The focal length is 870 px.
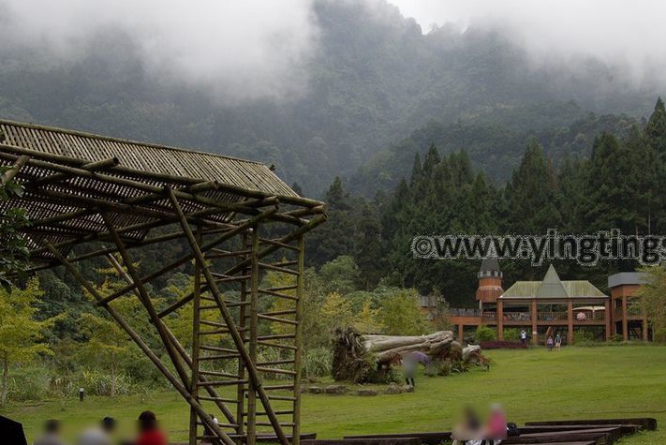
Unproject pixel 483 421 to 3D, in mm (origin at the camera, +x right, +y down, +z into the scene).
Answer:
(2977, 3922, 17071)

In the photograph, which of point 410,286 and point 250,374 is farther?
point 410,286

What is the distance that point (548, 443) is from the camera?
1526cm

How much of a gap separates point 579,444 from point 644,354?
32.5 m

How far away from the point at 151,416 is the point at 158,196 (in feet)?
7.80

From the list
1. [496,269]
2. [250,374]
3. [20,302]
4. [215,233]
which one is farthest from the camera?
[496,269]

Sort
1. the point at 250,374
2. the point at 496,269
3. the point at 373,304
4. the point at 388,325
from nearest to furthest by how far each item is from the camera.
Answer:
the point at 250,374 < the point at 388,325 < the point at 373,304 < the point at 496,269

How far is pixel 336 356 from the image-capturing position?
33.3 meters

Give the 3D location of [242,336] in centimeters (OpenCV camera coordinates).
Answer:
(-105, 133, 1006)

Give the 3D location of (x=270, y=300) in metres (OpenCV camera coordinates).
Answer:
(-3.57, 4.43, 49.35)

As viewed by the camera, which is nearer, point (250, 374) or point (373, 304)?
point (250, 374)

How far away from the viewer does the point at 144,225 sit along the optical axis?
33.2ft

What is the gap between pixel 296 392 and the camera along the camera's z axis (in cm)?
976

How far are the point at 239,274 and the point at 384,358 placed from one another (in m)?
23.2

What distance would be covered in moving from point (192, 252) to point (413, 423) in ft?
44.7

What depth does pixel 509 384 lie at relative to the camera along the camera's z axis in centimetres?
3171

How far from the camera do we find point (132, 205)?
9152mm

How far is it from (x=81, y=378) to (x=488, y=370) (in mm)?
17616

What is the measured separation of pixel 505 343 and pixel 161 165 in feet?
162

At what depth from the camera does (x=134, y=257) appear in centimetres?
5171

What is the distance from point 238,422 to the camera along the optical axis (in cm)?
989

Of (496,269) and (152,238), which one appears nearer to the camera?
(152,238)

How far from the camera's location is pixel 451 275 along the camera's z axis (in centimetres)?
7174
